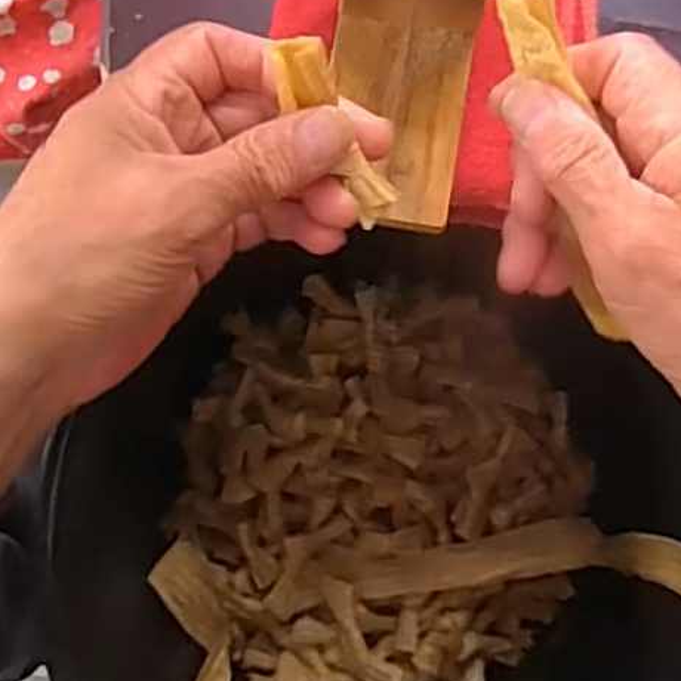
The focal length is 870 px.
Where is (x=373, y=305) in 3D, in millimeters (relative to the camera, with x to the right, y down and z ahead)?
(23, -26, 588)

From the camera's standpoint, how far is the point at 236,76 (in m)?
0.283

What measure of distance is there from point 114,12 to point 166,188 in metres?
0.187

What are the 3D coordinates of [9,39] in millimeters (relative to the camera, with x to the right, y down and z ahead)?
(-272, -249, 694)

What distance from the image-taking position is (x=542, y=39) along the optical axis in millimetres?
255

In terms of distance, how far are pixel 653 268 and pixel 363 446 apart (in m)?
0.344

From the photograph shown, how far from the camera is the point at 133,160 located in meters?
0.252

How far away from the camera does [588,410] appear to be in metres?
0.631

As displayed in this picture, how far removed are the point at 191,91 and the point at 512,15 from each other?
104mm

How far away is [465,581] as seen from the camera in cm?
60.8

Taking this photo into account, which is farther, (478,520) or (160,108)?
(478,520)

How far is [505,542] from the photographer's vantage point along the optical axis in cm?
61.0

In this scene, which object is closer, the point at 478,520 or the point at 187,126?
the point at 187,126

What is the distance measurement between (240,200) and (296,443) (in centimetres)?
32.7

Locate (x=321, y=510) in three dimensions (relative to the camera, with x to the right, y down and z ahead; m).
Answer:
(-0.011, 0.106, 0.601)

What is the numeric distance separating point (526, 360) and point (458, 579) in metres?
0.151

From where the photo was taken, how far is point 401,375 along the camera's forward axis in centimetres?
60.5

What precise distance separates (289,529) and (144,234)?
396mm

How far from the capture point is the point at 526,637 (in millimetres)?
662

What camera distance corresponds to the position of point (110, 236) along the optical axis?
0.242 metres
